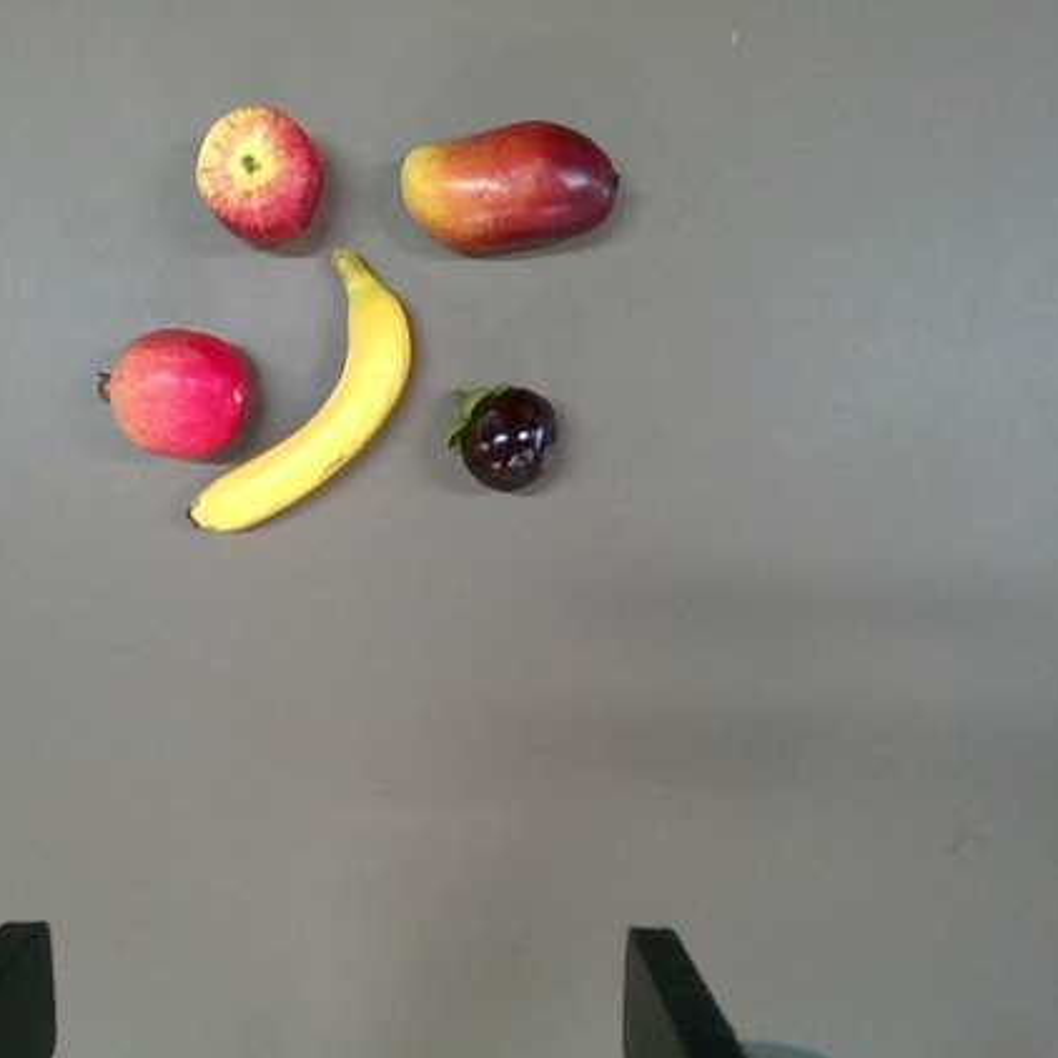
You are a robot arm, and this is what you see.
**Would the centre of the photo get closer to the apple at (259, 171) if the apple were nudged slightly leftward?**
no

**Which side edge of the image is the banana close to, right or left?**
left

